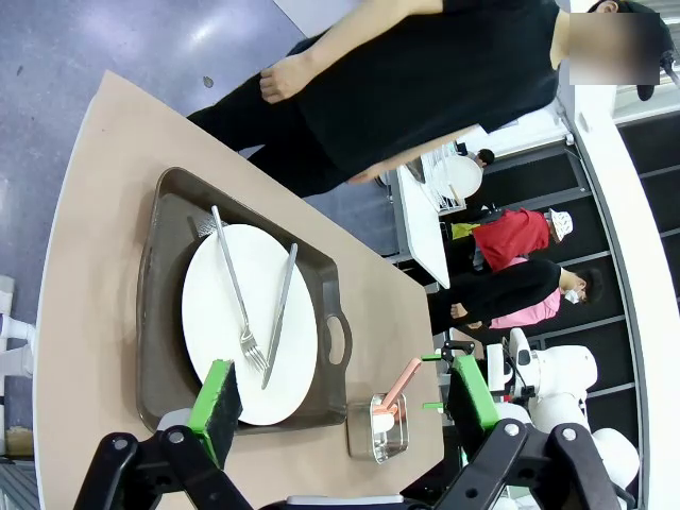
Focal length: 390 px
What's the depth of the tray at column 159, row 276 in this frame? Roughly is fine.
~38 centimeters
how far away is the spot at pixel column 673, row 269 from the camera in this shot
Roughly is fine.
~261 centimeters
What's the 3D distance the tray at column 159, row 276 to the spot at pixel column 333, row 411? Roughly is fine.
~36 centimeters
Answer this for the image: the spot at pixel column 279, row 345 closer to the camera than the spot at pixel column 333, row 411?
yes
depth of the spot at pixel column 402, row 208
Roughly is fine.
~143 centimeters
